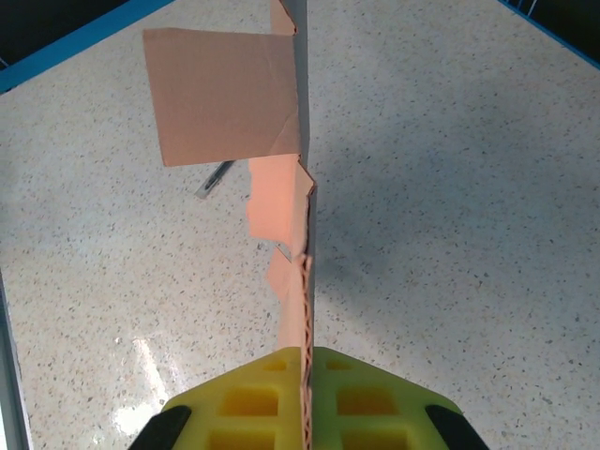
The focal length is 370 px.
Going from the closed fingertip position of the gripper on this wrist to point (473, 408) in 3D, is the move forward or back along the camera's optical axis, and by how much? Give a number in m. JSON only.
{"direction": "forward", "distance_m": 0.205}

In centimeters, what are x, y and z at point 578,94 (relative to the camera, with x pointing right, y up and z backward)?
(30.2, 14.7, -39.5)

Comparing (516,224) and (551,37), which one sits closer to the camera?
(516,224)

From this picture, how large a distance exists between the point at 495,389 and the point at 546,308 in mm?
84

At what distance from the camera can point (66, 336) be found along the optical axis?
0.384 m

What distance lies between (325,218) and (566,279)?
22.7 cm

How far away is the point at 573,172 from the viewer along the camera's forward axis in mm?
361

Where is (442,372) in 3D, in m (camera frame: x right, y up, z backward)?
(0.121, -0.123, -0.312)

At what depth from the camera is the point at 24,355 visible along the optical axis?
0.383 m

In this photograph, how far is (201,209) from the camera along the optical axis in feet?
1.373

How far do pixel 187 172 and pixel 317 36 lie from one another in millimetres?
257

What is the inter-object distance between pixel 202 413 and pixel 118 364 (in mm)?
359

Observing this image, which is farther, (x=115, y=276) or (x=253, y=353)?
(x=115, y=276)

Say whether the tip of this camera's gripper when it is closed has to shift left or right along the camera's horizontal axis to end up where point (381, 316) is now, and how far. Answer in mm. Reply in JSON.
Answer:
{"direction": "right", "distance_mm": 72}

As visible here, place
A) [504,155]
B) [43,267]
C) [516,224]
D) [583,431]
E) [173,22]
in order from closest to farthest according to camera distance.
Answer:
[583,431]
[516,224]
[504,155]
[43,267]
[173,22]

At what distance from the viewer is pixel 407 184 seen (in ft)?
1.271

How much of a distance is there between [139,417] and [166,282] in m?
0.129

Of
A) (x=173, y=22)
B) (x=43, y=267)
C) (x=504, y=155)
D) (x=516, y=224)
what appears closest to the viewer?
(x=516, y=224)

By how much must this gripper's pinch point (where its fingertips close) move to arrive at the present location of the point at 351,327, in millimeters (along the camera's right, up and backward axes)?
(45, -57, -247)

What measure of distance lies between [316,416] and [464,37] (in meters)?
0.518

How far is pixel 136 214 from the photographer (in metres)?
0.431

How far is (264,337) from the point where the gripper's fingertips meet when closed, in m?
0.268

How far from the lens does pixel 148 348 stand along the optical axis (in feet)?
1.194

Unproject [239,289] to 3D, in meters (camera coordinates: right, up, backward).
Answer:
(-0.063, -0.061, -0.373)

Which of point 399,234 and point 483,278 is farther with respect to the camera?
point 399,234

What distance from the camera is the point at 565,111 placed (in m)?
0.390

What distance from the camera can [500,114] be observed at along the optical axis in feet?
1.317
